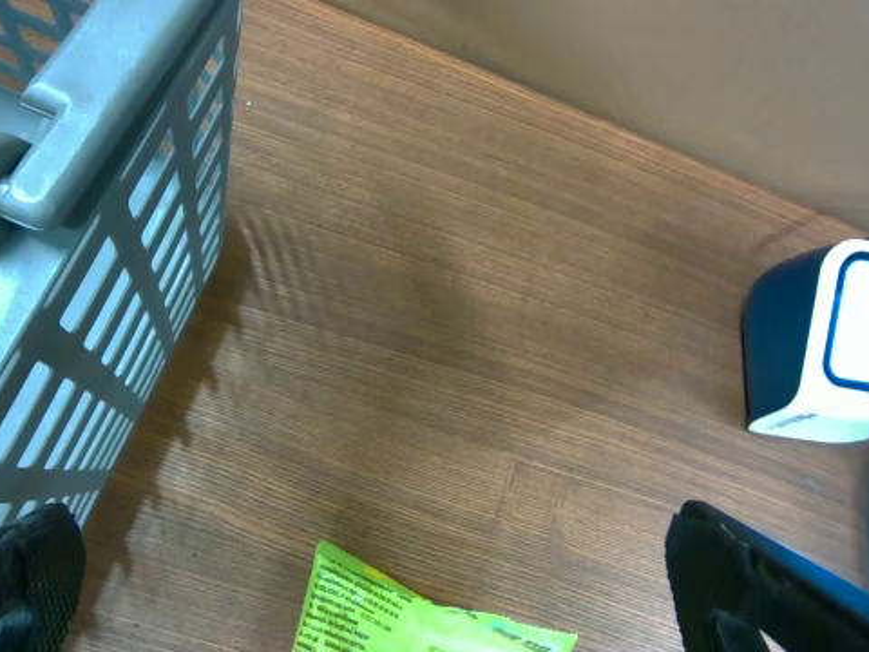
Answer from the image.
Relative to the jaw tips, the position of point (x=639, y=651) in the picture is lower.
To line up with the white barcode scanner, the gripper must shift right.
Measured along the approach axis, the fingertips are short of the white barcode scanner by 0.26 m.
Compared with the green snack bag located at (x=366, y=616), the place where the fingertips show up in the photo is higher.
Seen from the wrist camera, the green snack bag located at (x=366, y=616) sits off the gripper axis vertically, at 0.20 m down.
